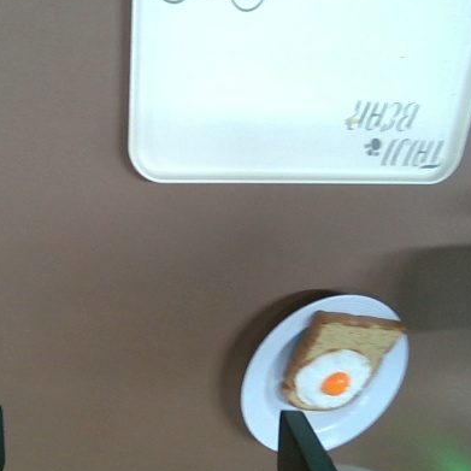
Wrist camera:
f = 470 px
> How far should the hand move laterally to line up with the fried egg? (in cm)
Right 19.8 cm.
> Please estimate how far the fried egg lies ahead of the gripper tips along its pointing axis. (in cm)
36.5 cm.
